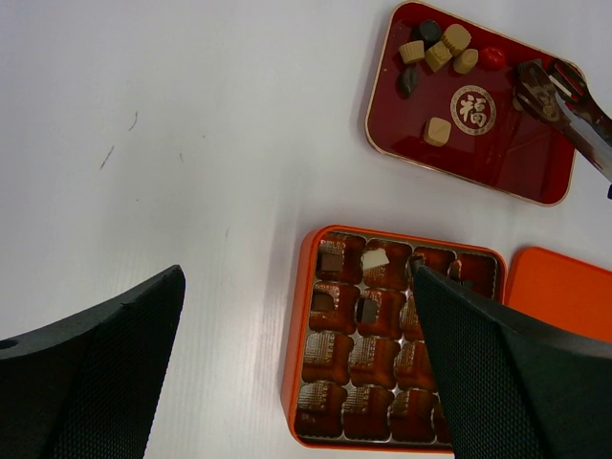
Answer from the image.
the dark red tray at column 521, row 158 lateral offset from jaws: 24.3 cm to the right
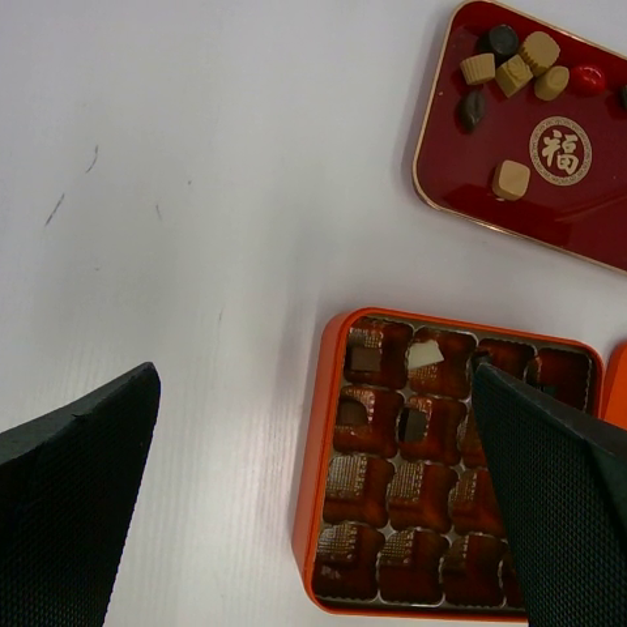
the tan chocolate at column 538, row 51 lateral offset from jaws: 16.7 cm to the right
